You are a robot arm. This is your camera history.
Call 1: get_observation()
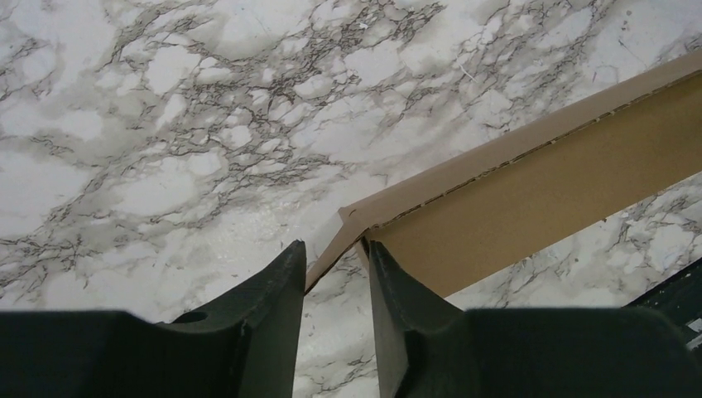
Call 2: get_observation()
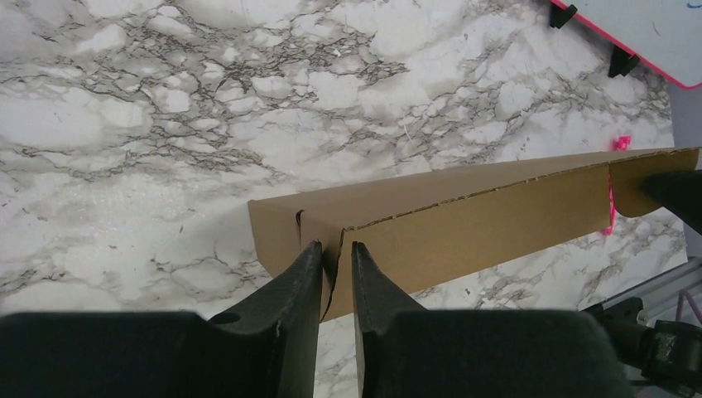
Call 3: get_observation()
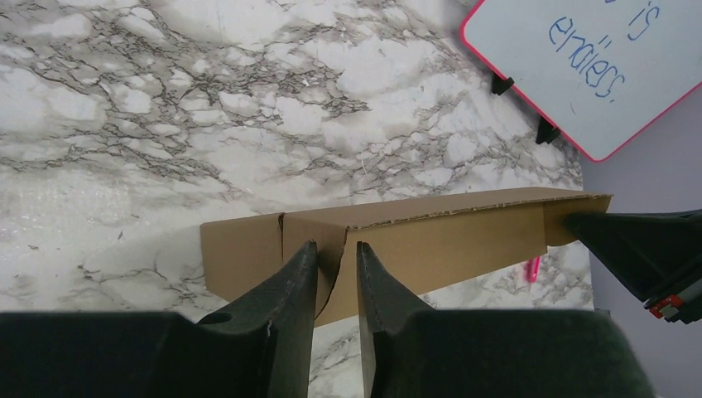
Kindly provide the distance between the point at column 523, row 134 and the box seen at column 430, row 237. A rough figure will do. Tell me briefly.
About 50 cm apart.

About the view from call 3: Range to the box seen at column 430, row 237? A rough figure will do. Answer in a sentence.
I'd say 24 cm.

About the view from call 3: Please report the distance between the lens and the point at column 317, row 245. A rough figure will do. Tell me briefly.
Somewhere near 16 cm.

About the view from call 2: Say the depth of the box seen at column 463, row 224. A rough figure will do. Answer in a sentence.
The box seen at column 463, row 224 sits about 22 cm away.

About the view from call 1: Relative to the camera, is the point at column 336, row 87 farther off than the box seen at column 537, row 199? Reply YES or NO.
YES.

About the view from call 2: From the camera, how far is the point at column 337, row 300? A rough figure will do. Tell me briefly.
About 15 cm.

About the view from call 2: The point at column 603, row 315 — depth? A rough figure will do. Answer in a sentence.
I'd estimate 56 cm.

